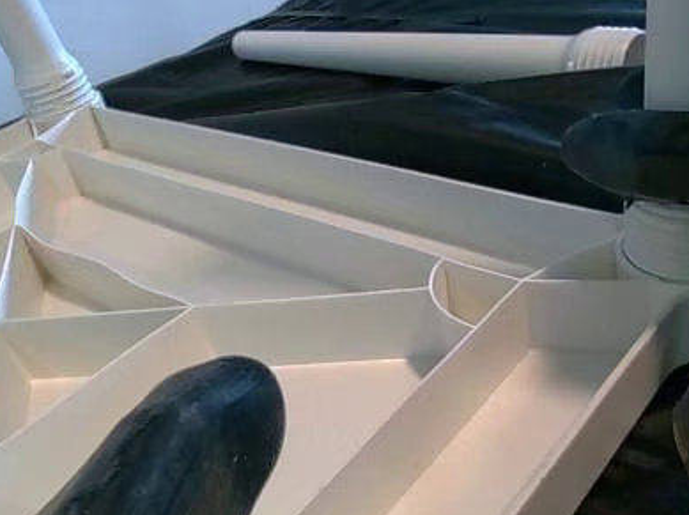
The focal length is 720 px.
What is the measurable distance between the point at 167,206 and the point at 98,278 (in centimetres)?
7.2

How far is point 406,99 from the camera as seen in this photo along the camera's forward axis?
41.1 centimetres

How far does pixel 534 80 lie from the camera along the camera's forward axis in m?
0.381

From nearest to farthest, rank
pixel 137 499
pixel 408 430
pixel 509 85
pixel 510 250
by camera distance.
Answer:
pixel 137 499
pixel 408 430
pixel 510 250
pixel 509 85

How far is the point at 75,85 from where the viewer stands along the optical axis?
52.9 centimetres

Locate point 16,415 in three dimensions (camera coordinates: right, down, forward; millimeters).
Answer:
(-112, 55, 259)

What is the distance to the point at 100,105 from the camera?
0.517 m

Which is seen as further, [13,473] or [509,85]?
[509,85]

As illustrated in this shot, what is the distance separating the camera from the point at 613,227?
234 millimetres

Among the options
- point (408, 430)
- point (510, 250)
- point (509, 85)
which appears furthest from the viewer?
point (509, 85)

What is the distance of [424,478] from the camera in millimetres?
194

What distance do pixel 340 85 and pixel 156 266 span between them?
0.203m

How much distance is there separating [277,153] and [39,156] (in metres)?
0.186

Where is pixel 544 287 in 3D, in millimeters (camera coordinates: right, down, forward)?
(62, 9, 219)

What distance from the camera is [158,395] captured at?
8.5 centimetres

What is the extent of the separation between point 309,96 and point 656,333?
34.2 cm

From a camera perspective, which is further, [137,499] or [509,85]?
[509,85]

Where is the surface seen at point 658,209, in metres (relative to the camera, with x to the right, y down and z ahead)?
(0.094, -0.015, 0.208)

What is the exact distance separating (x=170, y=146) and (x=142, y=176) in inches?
1.49

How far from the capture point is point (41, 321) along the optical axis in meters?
0.269

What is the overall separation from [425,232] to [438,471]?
122 millimetres

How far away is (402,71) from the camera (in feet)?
1.518
